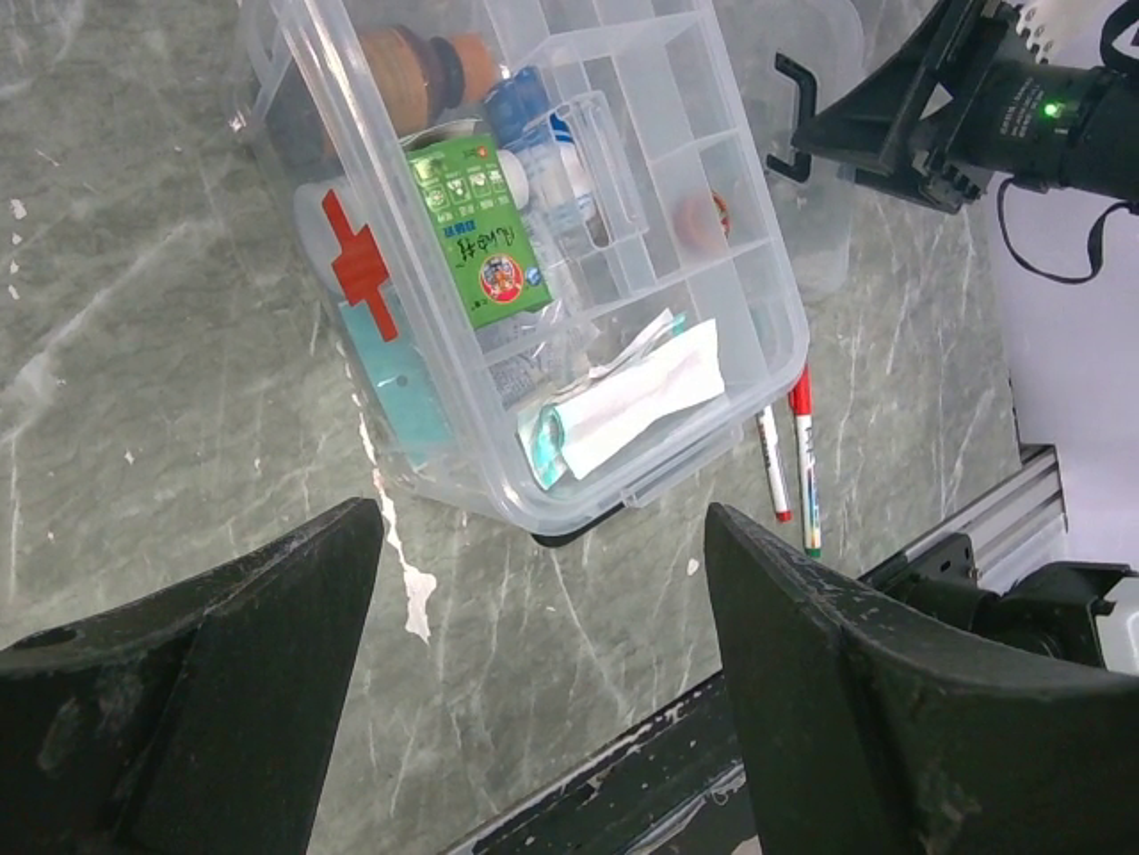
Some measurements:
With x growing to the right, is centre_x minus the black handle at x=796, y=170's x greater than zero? no
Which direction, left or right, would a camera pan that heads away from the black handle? left
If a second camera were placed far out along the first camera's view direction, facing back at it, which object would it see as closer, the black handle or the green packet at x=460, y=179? the black handle
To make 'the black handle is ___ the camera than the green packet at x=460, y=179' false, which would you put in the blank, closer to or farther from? closer to
